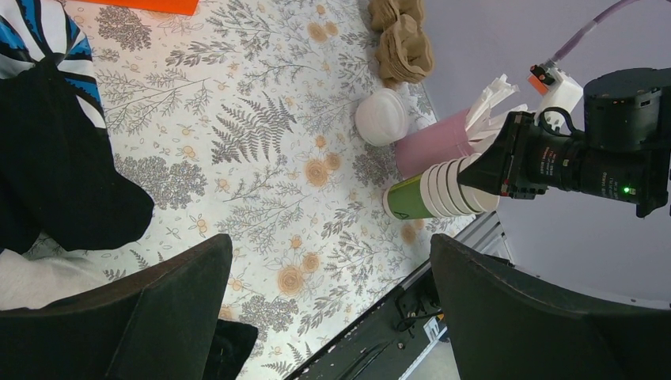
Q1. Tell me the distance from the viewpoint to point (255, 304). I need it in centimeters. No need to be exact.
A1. 45 cm

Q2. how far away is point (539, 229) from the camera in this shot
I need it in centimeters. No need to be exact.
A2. 79 cm

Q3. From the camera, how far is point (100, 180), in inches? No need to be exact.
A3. 13 in

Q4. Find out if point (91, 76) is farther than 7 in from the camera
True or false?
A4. true

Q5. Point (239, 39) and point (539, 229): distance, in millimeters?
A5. 747 mm

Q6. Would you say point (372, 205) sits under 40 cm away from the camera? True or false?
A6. false

